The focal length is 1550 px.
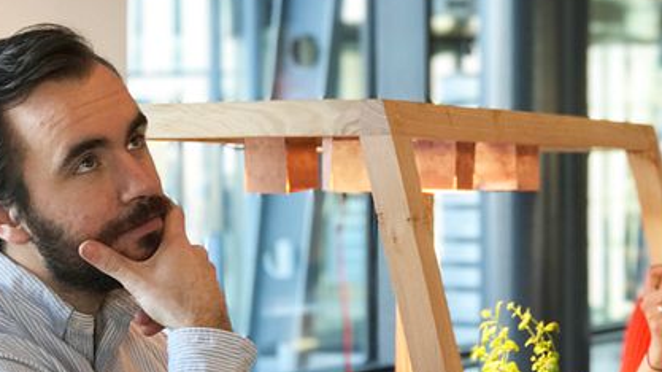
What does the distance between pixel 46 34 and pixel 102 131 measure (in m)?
0.13

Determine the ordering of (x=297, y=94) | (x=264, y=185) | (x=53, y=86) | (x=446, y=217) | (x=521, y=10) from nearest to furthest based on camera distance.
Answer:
(x=53, y=86) → (x=264, y=185) → (x=521, y=10) → (x=297, y=94) → (x=446, y=217)

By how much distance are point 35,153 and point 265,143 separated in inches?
14.6

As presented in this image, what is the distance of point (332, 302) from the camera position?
233 inches

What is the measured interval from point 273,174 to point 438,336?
314mm

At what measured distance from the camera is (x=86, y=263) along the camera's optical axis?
5.12 ft

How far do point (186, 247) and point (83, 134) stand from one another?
6.1 inches

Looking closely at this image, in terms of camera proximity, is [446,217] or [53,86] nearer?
[53,86]

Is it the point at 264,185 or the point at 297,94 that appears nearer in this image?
the point at 264,185

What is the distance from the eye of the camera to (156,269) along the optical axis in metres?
1.56

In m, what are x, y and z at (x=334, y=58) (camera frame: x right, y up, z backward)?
(0.01, 0.48, -5.78)

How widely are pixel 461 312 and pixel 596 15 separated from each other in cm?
186

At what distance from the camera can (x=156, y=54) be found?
18.2 feet

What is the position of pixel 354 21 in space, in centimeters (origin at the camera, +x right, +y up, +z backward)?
(9, 62, -585)

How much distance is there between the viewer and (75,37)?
1.65m

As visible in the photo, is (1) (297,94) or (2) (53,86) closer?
(2) (53,86)

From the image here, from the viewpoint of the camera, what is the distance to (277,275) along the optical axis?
231 inches

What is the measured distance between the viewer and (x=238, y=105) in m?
1.79

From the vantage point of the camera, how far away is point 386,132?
1.66 metres

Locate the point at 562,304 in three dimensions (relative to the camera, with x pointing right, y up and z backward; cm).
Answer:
(69, -35, -461)

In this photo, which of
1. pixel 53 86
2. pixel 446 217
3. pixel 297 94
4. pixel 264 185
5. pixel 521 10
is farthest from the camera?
pixel 446 217

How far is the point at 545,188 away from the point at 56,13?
72.5 inches

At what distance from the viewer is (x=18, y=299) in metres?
1.57
